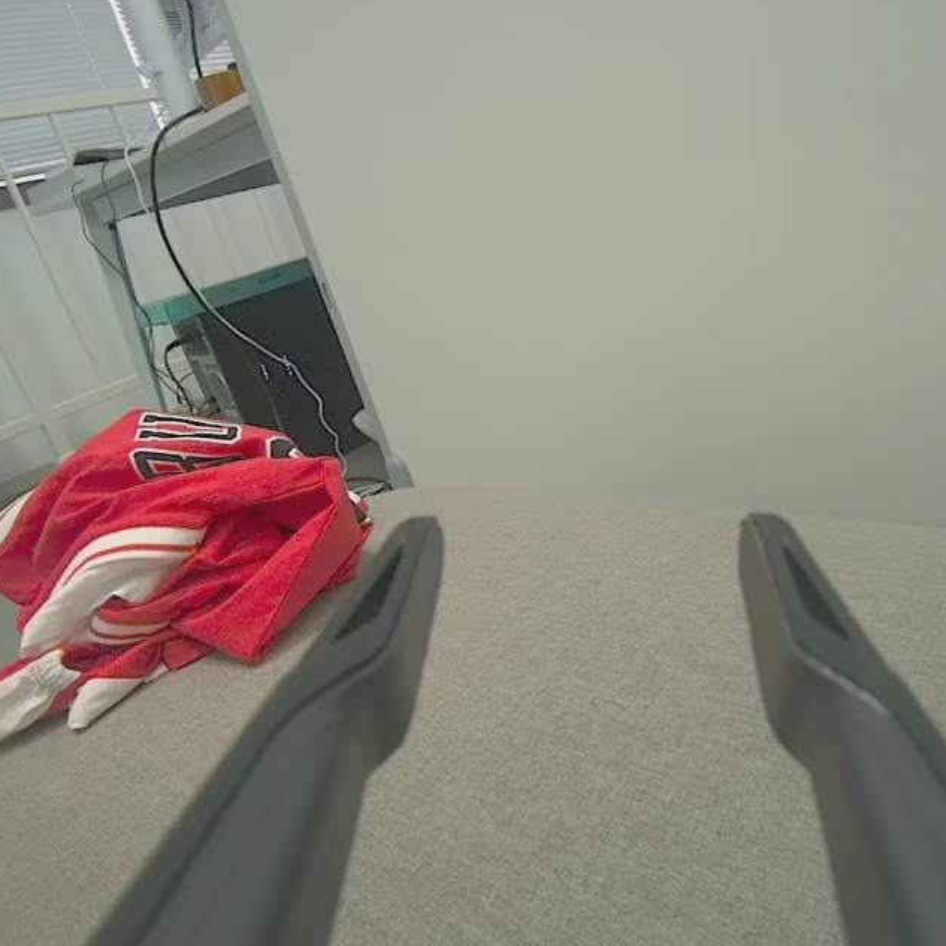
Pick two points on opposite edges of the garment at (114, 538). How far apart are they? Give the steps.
Physical size ≈ 13.6 cm
Opposite edges: (80, 450), (166, 671)
Size in the image = √((166 - 80)² + (671 - 450)²) = 237 px
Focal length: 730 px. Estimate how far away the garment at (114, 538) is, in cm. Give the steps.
Distance from the camera = focal length × physical size / size in the image = 730 × 13.6 / 237 = 41.9 cm
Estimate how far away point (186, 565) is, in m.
0.396
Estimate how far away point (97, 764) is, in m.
0.345
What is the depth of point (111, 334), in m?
2.212
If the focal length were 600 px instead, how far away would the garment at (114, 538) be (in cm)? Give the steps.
Distance from the camera = focal length × physical size / size in the image = 600 × 13.6 / 237 = 34.4 cm
